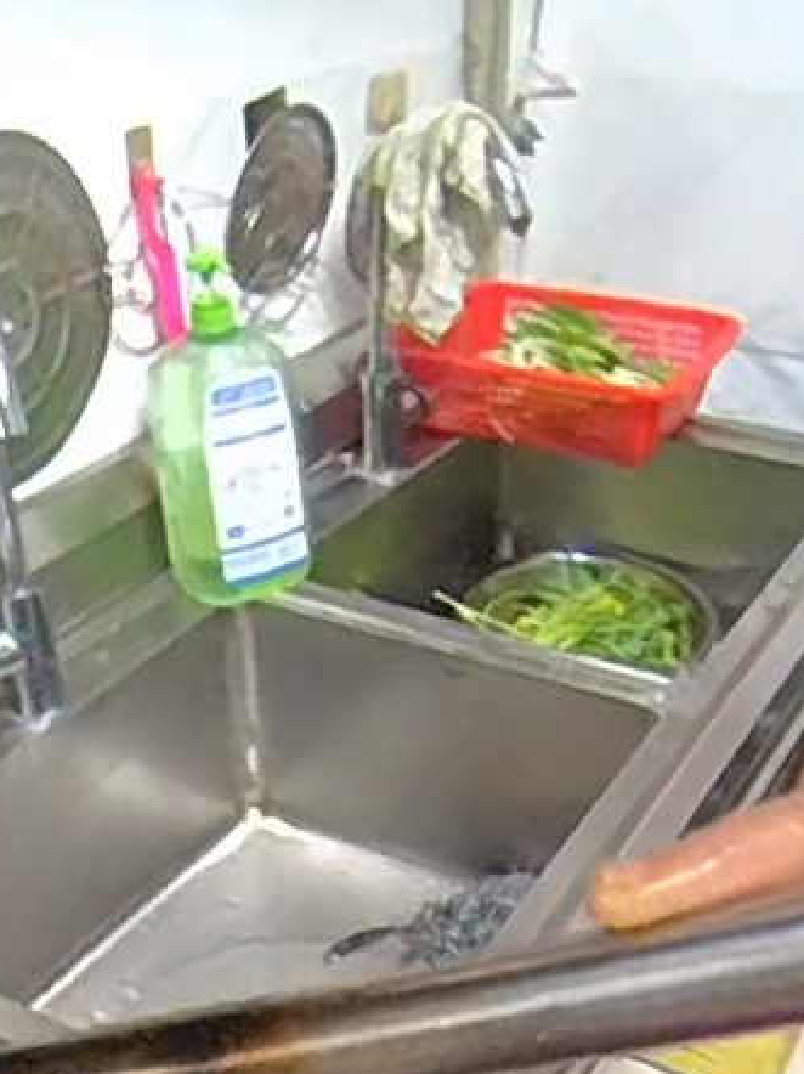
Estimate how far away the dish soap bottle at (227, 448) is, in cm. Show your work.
Endpoints: (193, 251), (256, 600)
Actual span ≈ 30.1 cm
Apparent span = √((256 - 193)² + (600 - 251)²) = 355 px
Focal length ≈ 1520 px
Depth = focal length × actual span / apparent span = 1520 × 30.1 / 355 = 128.9 cm
